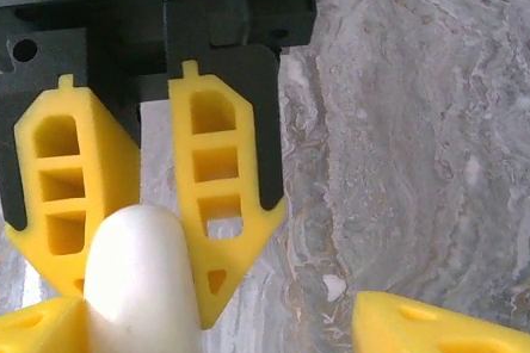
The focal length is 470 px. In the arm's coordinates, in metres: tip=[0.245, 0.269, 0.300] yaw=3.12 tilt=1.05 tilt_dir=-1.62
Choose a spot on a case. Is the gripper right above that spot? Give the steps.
Case: pixel (140, 321)
Where the gripper would land: (221, 323)
Error right in the image ≈ -0.015 m
Error up in the image ≈ -0.003 m
Image right, in the arm's axes = (cos(yaw), sin(yaw)) = (cos(3.12), sin(3.12)) = (-1.000, 0.022)
Image up, in the arm's axes = (-sin(yaw), cos(yaw)) = (-0.022, -1.000)
Move = error right * image right + error up * image up = -0.015 * (-1.000, 0.022) + (-0.003) * (-0.022, -1.000) = (0.015, 0.003) m
Target = tip + move = (0.245, 0.269) + (0.015, 0.003) = (0.260, 0.272) m
Distance to move = sqrt(0.015^2 + 0.003^2) = 0.015 m
Lined up (within 0.02 m)? 0.015 < 0.02, so yes
